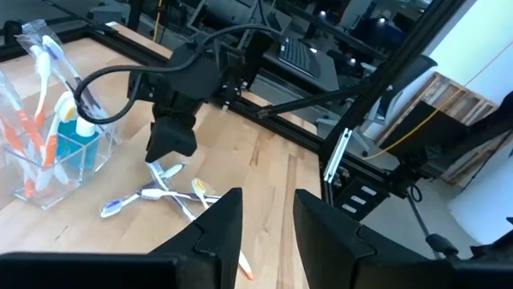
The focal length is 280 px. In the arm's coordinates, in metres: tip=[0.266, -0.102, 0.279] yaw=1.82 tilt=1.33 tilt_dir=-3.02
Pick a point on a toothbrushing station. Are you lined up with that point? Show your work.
Toothbrushing station: pixel (51, 167)
Spot straight below the gripper: below the picture
Offset right in the picture ≈ -0.154 m
Offset up in the picture ≈ 0.177 m
Picture right, in the arm's axes = (cos(yaw), sin(yaw)) = (cos(1.82), sin(1.82)) = (-0.247, 0.969)
Picture up, in the arm's axes = (-sin(yaw), cos(yaw)) = (-0.969, -0.247)
Move = offset right * picture right + offset up * picture up = -0.154 * (-0.247, 0.969) + 0.177 * (-0.969, -0.247) = (-0.133, -0.193) m
Goal = tip + move = (0.266, -0.102) + (-0.133, -0.193) = (0.133, -0.295) m
Distance to move = sqrt((-0.133)^2 + (-0.193)^2) = 0.234 m
Lined up (within 0.02 m)? 0.234 >= 0.02, so no
